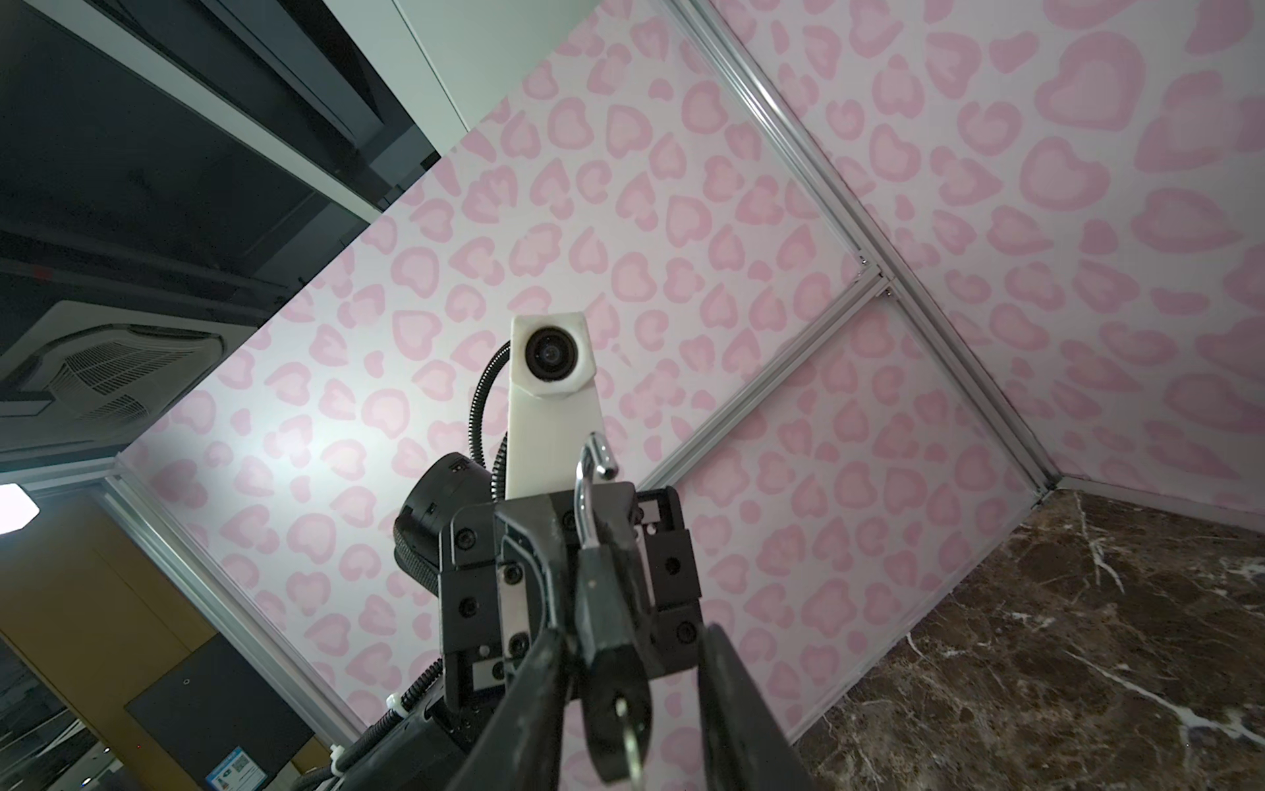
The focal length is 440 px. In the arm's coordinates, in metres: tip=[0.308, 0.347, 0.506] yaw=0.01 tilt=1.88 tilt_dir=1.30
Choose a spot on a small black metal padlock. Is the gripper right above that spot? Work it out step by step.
Small black metal padlock: at (611, 637)
Spot straight below the gripper: (624, 650)
Error right in the picture ~ 0.005 m (as if seen from straight overhead; perspective puts the point's pixel left of the landing spot)
Error up in the picture ~ -0.013 m (as if seen from straight overhead; perspective puts the point's pixel above the landing spot)
Picture right, in the arm's axes = (cos(yaw), sin(yaw)) = (cos(0.01), sin(0.01)) = (1.000, 0.010)
Picture up, in the arm's axes = (-sin(yaw), cos(yaw)) = (-0.010, 1.000)
Move = error right * picture right + error up * picture up = 0.005 * (1.000, 0.010) + (-0.013) * (-0.010, 1.000) = (0.005, -0.013) m
Goal = tip + move = (0.308, 0.347) + (0.005, -0.013) = (0.313, 0.334) m
Length of the move = sqrt(0.005**2 + (-0.013)**2) = 0.014 m
Lined up (within 0.02 m)? 0.014 < 0.02, so yes
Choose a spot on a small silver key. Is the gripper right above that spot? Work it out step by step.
Small silver key: at (628, 728)
Spot straight below the gripper: (624, 650)
Error right in the picture ~ 0.002 m
Error up in the picture ~ -0.022 m
Picture right, in the arm's axes = (cos(yaw), sin(yaw)) = (cos(0.01), sin(0.01)) = (1.000, 0.010)
Picture up, in the arm's axes = (-sin(yaw), cos(yaw)) = (-0.010, 1.000)
Move = error right * picture right + error up * picture up = 0.002 * (1.000, 0.010) + (-0.022) * (-0.010, 1.000) = (0.002, -0.022) m
Goal = tip + move = (0.308, 0.347) + (0.002, -0.022) = (0.310, 0.325) m
Length of the move = sqrt(0.002**2 + (-0.022)**2) = 0.022 m
Lined up (within 0.02 m)? 0.022 >= 0.02, so no
